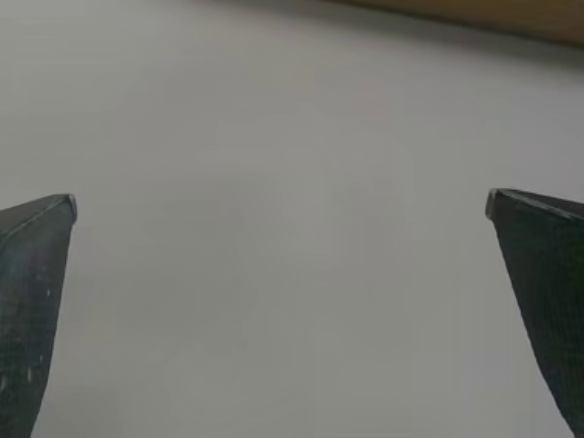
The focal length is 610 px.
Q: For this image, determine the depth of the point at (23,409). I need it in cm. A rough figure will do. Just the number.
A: 7
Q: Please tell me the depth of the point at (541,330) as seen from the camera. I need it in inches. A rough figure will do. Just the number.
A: 4
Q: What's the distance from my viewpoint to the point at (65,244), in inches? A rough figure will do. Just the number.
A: 4
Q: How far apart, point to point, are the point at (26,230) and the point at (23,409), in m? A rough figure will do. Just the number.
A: 0.02
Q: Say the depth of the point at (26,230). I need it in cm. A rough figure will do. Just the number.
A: 8
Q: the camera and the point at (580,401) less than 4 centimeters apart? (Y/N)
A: N
